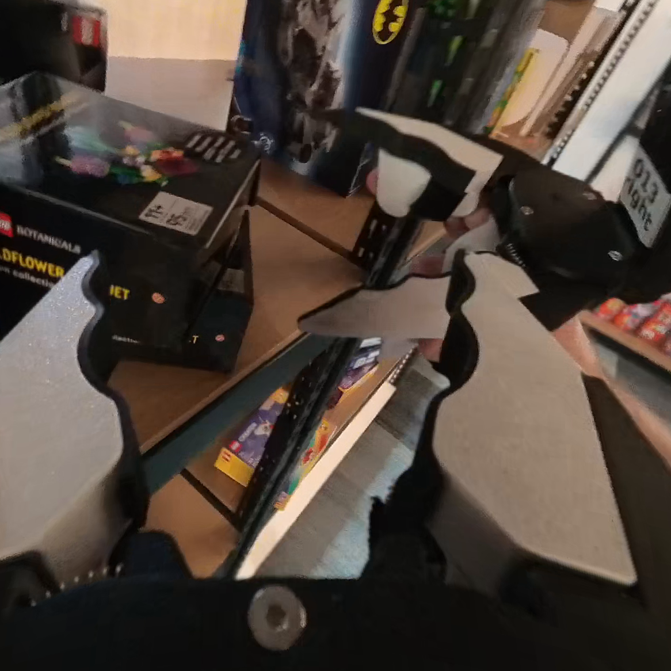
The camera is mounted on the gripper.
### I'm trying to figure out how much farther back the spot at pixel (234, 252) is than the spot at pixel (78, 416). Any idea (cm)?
20.4 centimeters

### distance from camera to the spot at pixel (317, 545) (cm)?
150.8 centimeters

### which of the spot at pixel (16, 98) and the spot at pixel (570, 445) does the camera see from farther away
the spot at pixel (16, 98)

